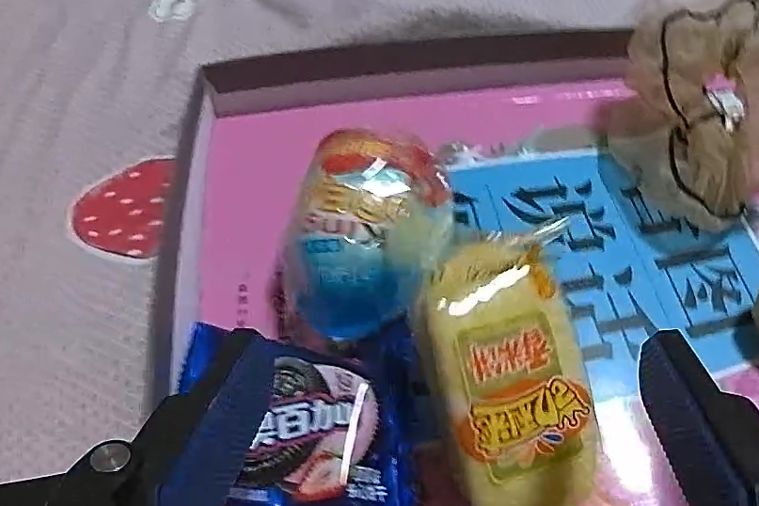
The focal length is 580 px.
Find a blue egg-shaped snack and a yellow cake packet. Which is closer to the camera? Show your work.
Blue egg-shaped snack: pixel (369, 234), depth ≈ 16.9 cm
Yellow cake packet: pixel (519, 385), depth ≈ 14.4 cm
Comparison: 14.4 < 16.9
Answer: yellow cake packet
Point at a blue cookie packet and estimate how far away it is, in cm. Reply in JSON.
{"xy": [310, 431], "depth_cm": 14.4}
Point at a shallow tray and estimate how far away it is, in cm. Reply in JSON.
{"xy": [209, 102], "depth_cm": 24.8}
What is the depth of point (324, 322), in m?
0.171
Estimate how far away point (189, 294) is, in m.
0.186
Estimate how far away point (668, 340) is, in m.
0.108
